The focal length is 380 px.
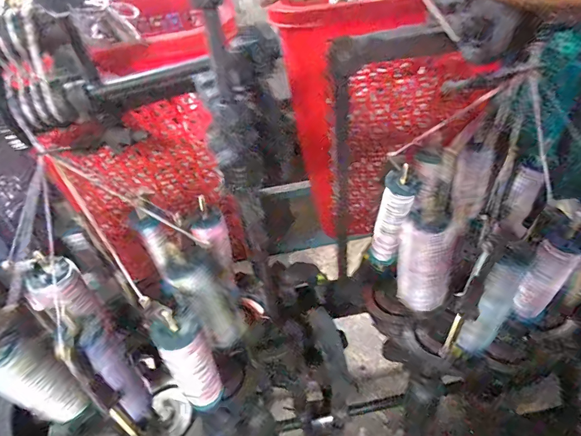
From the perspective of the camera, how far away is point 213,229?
51.0cm

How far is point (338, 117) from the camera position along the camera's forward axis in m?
0.66

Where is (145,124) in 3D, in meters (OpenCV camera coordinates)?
(-0.220, -0.142, 0.584)

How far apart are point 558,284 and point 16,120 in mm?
590

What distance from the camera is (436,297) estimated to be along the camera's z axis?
480mm

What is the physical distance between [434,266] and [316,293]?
0.26 meters

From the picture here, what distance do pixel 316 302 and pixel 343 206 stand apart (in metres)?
0.23

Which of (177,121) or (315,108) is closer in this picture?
(177,121)

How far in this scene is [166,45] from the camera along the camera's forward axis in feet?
1.63

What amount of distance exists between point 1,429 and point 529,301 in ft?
2.49

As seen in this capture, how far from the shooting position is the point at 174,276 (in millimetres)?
445

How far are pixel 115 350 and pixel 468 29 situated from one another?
494mm

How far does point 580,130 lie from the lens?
1.286 ft

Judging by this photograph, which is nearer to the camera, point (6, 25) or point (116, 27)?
point (6, 25)

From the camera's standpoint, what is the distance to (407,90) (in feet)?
2.02

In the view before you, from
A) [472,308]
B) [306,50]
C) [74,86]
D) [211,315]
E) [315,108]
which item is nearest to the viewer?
[74,86]

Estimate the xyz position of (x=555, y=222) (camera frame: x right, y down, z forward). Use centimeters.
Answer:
(28.8, 0.5, 41.8)

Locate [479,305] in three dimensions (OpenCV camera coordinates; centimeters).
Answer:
(21.2, 9.8, 43.1)

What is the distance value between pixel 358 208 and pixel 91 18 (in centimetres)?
56.3

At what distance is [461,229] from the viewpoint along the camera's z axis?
0.46 meters

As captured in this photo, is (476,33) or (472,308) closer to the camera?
(476,33)

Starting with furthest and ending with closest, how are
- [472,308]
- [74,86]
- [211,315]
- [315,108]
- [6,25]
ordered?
1. [315,108]
2. [211,315]
3. [472,308]
4. [74,86]
5. [6,25]

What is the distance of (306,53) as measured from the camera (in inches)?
23.07
